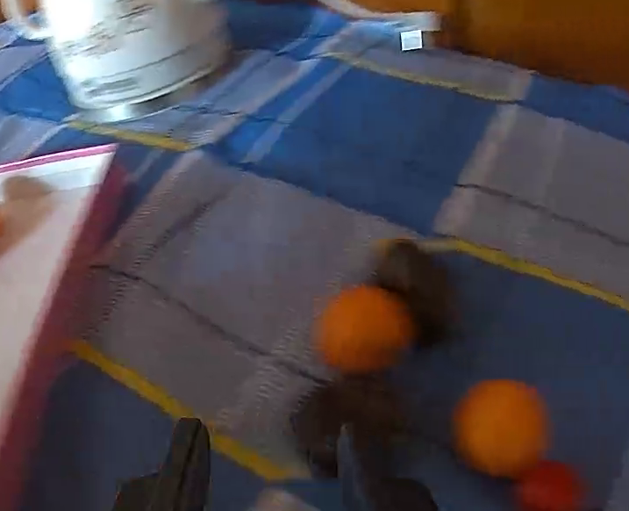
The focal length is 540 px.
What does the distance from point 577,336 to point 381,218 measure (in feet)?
0.417

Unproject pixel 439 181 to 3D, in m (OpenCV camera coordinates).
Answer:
(0.077, -0.046, 0.323)

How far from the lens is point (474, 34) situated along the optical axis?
441mm

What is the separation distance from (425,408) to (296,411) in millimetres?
59

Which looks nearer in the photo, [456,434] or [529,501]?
[529,501]

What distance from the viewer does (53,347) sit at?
0.806 feet

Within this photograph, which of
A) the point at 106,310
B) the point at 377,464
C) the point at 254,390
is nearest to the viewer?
the point at 377,464

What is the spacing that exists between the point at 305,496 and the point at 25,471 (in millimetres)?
130

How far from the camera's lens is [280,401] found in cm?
23.4

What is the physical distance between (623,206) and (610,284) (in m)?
0.067

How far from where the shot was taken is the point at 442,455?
210 mm

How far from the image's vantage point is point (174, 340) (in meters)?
0.257

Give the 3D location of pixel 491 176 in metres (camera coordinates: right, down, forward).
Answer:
(0.111, -0.050, 0.322)

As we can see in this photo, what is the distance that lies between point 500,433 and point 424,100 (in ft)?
0.874

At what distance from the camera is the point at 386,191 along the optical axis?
1.048 ft

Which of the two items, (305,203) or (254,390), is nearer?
(254,390)

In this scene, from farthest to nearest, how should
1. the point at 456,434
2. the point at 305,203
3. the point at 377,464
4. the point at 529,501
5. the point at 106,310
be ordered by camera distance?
the point at 305,203 → the point at 106,310 → the point at 456,434 → the point at 529,501 → the point at 377,464

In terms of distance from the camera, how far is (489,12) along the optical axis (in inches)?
16.52

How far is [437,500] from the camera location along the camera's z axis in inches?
7.73

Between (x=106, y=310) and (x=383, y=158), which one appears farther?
(x=383, y=158)

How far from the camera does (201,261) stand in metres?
0.292

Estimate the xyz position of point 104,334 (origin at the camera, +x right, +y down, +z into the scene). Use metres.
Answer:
(-0.108, 0.040, 0.260)

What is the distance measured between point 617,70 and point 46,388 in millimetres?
474
